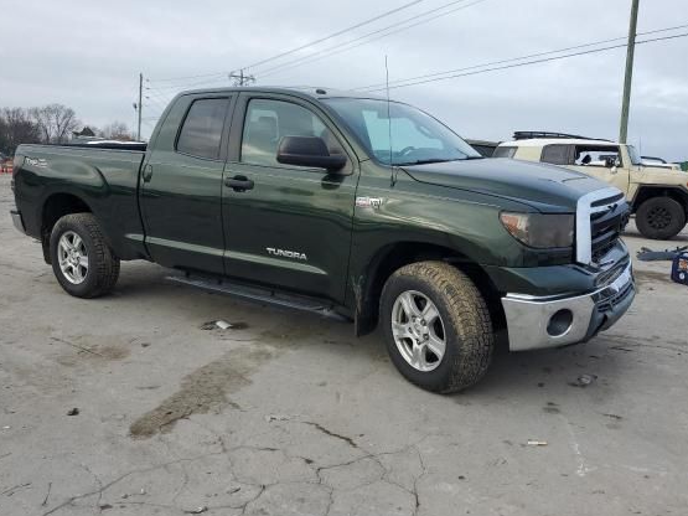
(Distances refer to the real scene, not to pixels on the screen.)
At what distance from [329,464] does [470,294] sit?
1.29 metres

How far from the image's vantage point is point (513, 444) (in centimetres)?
328

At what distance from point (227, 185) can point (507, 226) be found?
2134 millimetres

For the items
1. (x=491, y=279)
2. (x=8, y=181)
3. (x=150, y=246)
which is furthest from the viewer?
(x=8, y=181)

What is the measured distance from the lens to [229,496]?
277 cm

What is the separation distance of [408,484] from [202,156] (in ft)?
10.1

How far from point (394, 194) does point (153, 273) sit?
4094 millimetres

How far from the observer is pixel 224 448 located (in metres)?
3.20

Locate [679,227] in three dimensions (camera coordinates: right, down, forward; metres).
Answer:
(6.22, -0.56, 11.89)

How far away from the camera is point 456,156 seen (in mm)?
4732

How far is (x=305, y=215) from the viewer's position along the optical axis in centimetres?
431

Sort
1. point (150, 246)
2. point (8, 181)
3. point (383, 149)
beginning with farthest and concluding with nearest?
point (8, 181), point (150, 246), point (383, 149)

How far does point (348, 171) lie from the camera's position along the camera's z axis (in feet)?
13.6

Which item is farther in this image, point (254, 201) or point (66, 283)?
point (66, 283)

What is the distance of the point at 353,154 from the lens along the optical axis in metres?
4.18

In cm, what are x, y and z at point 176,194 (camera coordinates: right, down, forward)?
(-130, -50, 503)

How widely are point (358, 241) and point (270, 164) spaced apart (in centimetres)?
97

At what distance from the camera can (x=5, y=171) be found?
133 ft

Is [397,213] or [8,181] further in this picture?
[8,181]

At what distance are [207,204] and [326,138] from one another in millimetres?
1124

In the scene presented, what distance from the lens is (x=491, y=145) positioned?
17298mm

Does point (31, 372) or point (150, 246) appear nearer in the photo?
point (31, 372)

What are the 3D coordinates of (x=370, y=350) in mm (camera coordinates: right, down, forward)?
(190, 673, 4704)
